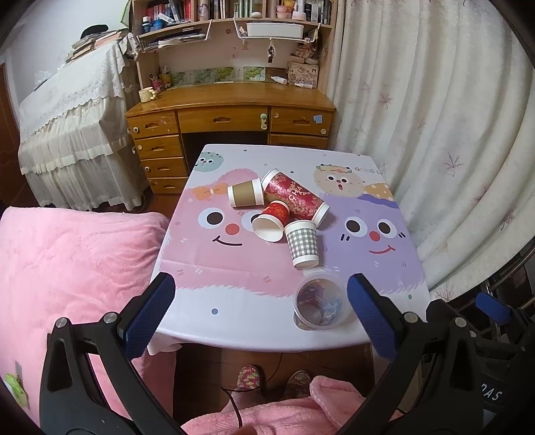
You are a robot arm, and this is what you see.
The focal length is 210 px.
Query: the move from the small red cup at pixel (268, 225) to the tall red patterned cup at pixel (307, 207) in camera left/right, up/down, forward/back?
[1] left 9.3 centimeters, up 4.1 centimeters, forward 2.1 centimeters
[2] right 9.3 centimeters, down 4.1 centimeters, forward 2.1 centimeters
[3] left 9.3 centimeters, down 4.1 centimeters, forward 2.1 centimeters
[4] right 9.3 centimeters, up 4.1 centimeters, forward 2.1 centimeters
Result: 4
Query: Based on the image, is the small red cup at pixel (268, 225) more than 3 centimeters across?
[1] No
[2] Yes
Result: 2
